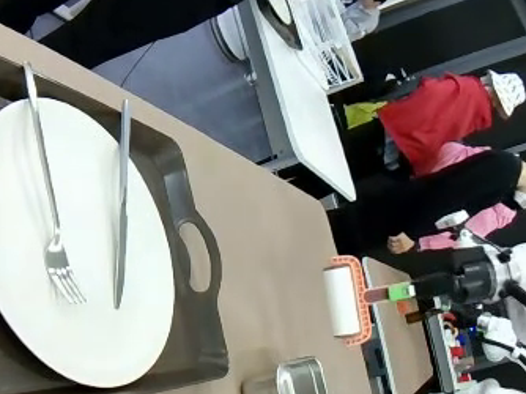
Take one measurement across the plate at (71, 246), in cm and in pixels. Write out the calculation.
Physical span ≈ 25.1 cm
Edge pixels: (3, 109), (137, 378)
Span in the image = √((137 − 3)² + (378 − 109)²) = 301 px
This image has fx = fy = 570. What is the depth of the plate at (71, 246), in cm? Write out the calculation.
Depth = focal length × physical span / span in the image = 570 × 25.1 / 301 = 47.5 cm
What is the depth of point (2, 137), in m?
0.419
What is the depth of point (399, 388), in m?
2.156
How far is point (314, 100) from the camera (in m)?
1.681
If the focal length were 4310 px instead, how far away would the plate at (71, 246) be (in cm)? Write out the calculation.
Depth = focal length × physical span / span in the image = 4310 × 25.1 / 301 = 359.4 cm
